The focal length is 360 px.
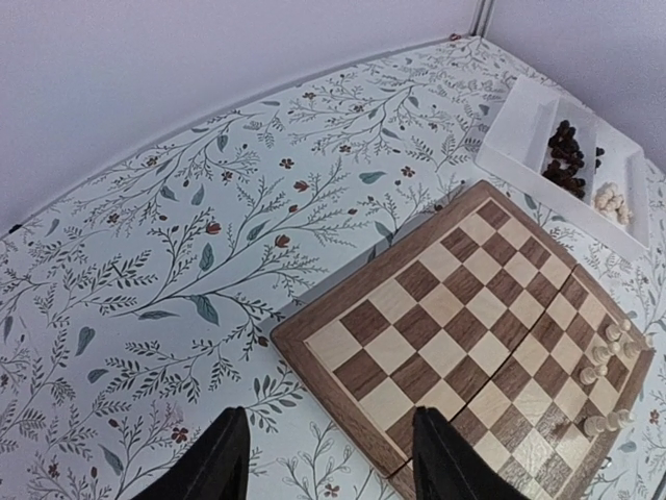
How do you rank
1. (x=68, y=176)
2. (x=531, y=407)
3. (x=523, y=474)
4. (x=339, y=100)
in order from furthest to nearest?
1. (x=339, y=100)
2. (x=68, y=176)
3. (x=531, y=407)
4. (x=523, y=474)

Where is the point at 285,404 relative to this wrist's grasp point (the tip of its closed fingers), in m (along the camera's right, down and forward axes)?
(-0.035, 0.075, 0.168)

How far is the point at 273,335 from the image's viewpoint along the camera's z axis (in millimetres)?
269

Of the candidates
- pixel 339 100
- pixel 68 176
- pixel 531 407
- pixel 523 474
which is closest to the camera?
pixel 523 474

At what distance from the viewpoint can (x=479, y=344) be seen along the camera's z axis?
26.8 centimetres

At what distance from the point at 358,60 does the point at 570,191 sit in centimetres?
39.7

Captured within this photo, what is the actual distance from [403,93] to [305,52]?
0.537 feet

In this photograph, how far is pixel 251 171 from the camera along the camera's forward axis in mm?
396

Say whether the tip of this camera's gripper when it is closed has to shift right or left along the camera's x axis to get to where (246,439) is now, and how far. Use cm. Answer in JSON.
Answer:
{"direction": "left", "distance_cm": 2.5}

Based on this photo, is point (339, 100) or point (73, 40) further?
point (339, 100)

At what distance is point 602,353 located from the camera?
0.842 ft

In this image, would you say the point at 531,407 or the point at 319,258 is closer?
the point at 531,407

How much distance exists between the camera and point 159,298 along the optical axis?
0.305 meters

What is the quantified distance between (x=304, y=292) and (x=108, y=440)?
0.733ft

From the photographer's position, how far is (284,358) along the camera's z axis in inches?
10.29

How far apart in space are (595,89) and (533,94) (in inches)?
8.38

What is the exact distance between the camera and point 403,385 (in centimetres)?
25.0

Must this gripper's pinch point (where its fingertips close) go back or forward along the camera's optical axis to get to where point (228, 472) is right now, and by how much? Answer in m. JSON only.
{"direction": "back", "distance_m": 0.019}

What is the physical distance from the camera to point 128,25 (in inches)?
11.89

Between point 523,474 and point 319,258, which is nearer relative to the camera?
point 523,474

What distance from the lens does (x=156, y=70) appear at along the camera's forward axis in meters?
0.368

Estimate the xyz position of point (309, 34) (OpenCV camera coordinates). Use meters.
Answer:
(-0.030, -0.317, 0.473)

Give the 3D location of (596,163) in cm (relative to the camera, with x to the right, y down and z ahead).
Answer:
(39.9, -12.2, 41.8)

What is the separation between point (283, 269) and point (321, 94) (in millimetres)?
290

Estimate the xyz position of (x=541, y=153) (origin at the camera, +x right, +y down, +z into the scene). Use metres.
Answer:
(0.292, -0.126, 0.420)

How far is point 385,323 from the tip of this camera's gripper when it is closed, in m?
0.189

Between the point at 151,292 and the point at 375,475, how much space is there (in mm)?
255
